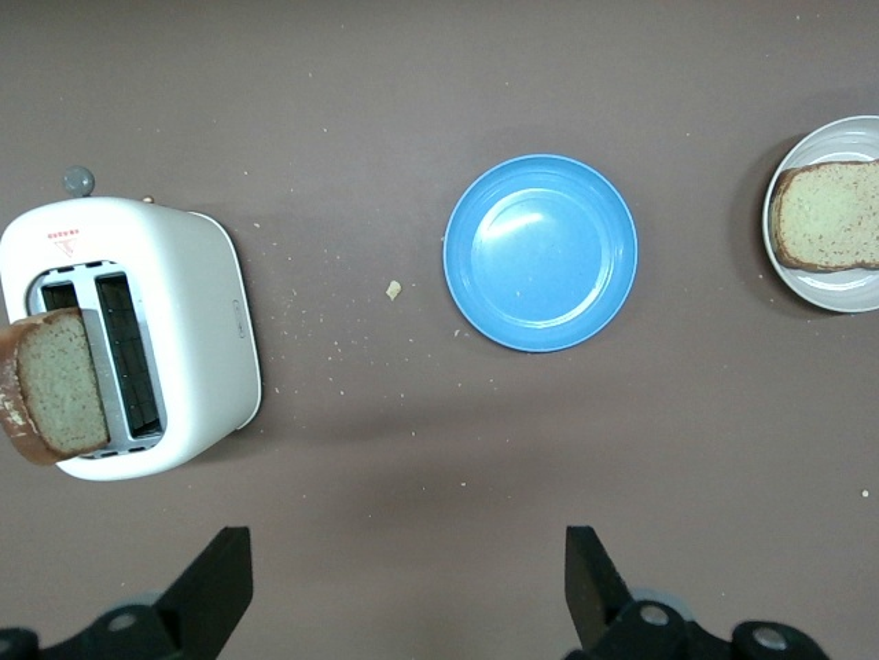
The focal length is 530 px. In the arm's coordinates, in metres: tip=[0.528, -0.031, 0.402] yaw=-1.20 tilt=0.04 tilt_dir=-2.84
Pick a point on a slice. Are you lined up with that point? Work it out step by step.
Slice: at (52, 420)
Spot straight below the gripper: (435, 345)
Error right in the picture ≈ -0.259 m
Error up in the picture ≈ -0.014 m
Picture right, in the arm's axes = (cos(yaw), sin(yaw)) = (cos(-1.20), sin(-1.20)) = (0.362, -0.932)
Picture up, in the arm's axes = (-sin(yaw), cos(yaw)) = (0.932, 0.362)
Move = error right · picture right + error up · picture up = -0.259 · (0.362, -0.932) + (-0.014) · (0.932, 0.362) = (-0.107, 0.236) m
New position = tip + move = (0.528, -0.031) + (-0.107, 0.236) = (0.421, 0.205) m
Length of the move = √((-0.107)² + 0.236²) = 0.259 m
Lined up (within 0.02 m)? 0.259 ≥ 0.02, so no
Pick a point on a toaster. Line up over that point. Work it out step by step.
Toaster: at (151, 271)
Spot straight below the gripper: (435, 345)
Error right in the picture ≈ -0.211 m
Error up in the picture ≈ 0.085 m
Picture right, in the arm's axes = (cos(yaw), sin(yaw)) = (cos(-1.20), sin(-1.20)) = (0.362, -0.932)
Picture up, in the arm's axes = (-sin(yaw), cos(yaw)) = (0.932, 0.362)
Move = error right · picture right + error up · picture up = -0.211 · (0.362, -0.932) + 0.085 · (0.932, 0.362) = (0.003, 0.227) m
New position = tip + move = (0.528, -0.031) + (0.003, 0.227) = (0.531, 0.196) m
Length of the move = √(0.003² + 0.227²) = 0.227 m
Lined up before moving (within 0.02 m)? 0.227 ≥ 0.02, so no
